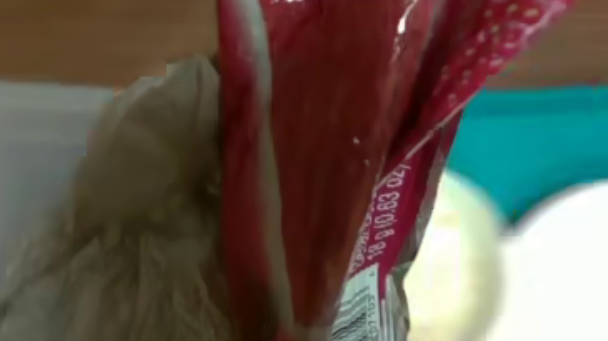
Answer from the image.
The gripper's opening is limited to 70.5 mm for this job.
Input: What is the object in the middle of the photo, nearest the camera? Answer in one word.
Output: Wrapper
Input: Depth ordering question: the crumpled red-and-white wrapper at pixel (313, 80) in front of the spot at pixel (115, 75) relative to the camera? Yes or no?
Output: yes
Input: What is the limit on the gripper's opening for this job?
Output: The gripper's opening is limited to 70.5 mm.
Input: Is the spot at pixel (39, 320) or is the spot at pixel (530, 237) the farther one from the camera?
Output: Probably the spot at pixel (530, 237).
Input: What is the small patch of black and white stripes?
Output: It is a barcode.
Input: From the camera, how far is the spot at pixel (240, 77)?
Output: Depth: 81 mm.
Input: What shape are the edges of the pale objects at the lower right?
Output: Their edges are rounded.
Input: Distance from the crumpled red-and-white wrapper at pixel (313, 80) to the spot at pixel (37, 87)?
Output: Roughly 313 mm.
